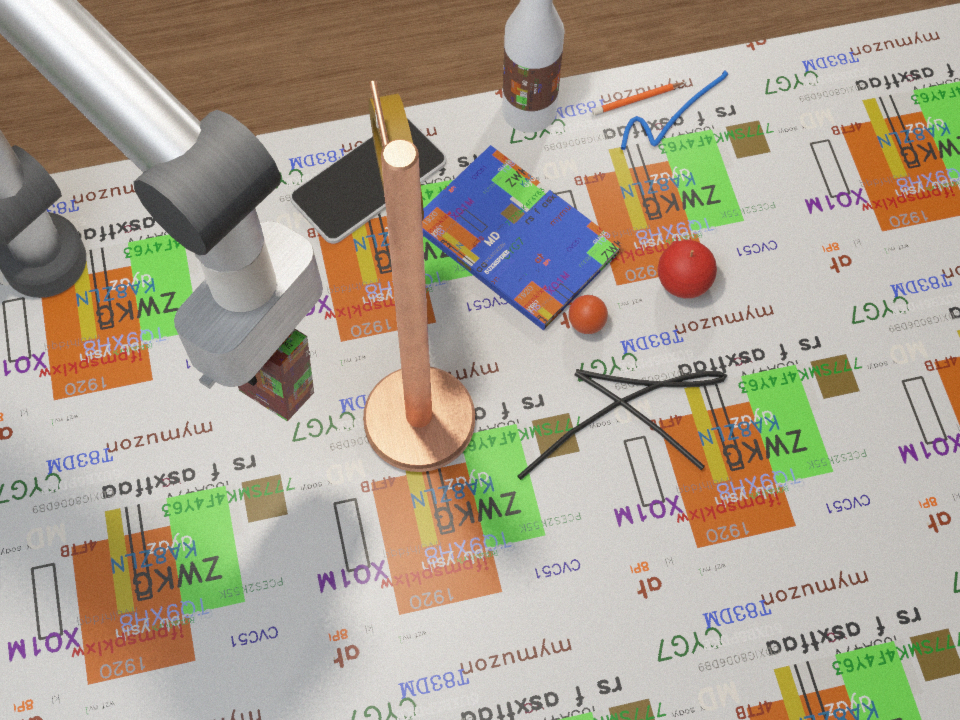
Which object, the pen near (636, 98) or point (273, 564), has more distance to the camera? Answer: pen near (636, 98)
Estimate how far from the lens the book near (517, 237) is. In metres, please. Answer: 1.52
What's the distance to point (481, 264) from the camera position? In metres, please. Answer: 1.51
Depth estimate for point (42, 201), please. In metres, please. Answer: 1.39
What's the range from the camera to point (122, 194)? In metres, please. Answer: 1.56
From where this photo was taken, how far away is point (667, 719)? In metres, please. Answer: 1.33
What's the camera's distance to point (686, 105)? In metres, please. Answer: 1.60
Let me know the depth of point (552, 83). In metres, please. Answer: 1.53
